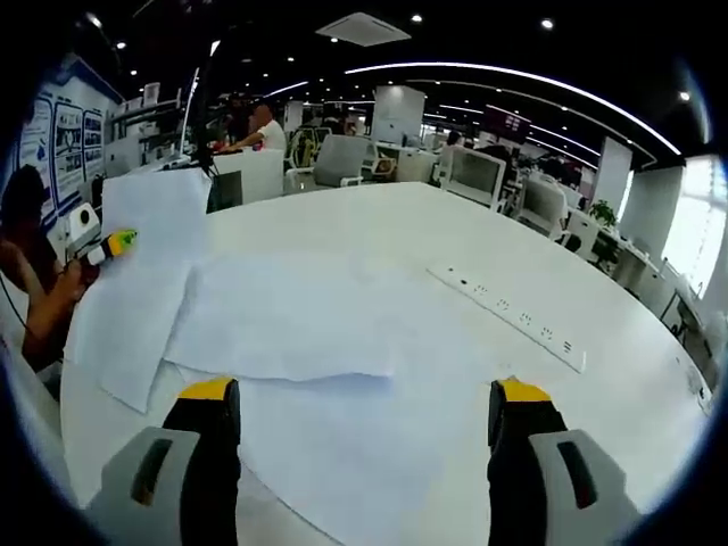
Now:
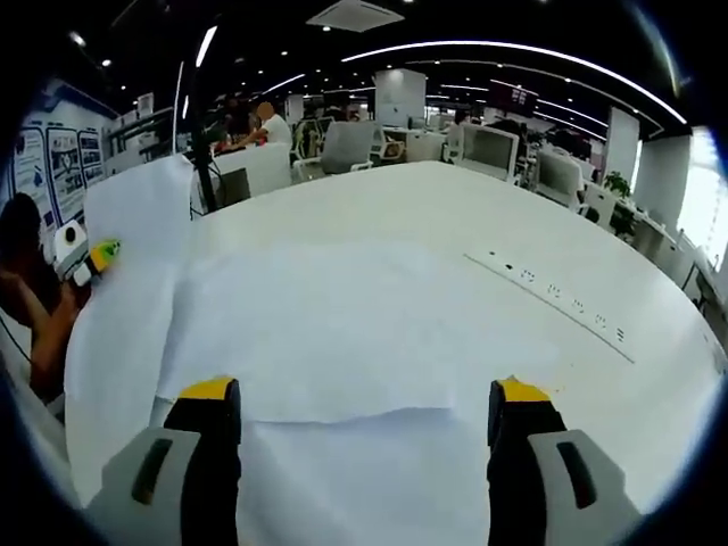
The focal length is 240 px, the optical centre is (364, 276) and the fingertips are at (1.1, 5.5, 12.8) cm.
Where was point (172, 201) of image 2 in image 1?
[191, 204]
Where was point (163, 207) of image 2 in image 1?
[184, 208]
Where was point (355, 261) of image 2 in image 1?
[334, 267]
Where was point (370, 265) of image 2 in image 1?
[346, 272]
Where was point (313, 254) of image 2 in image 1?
[299, 258]
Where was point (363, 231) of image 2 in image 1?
[344, 243]
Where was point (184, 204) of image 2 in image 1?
[201, 207]
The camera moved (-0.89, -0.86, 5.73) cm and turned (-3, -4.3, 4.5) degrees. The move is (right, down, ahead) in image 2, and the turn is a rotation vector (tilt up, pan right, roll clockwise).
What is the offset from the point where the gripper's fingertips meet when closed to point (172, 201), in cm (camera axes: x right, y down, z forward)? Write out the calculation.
Match in image 1: (191, 204)
Lens distortion: too large to triangulate
Depth by eye ~ 14.8 cm
Right of the camera ~ -16.4 cm
Down from the camera ~ -6.3 cm
Offset = (right, down, depth) - fingertips = (-16.4, -6.3, 14.8) - (1.1, 5.5, 12.8) = (-17.5, -11.8, 2.0) cm
Between the fingers? no
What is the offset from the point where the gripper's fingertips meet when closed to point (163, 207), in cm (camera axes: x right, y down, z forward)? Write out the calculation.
Match in image 1: (184, 208)
Lens distortion: too large to triangulate
Depth by eye ~ 14.2 cm
Right of the camera ~ -16.9 cm
Down from the camera ~ -5.8 cm
Offset = (right, down, depth) - fingertips = (-16.9, -5.8, 14.2) - (1.1, 5.5, 12.8) = (-18.0, -11.3, 1.4) cm
Between the fingers? no
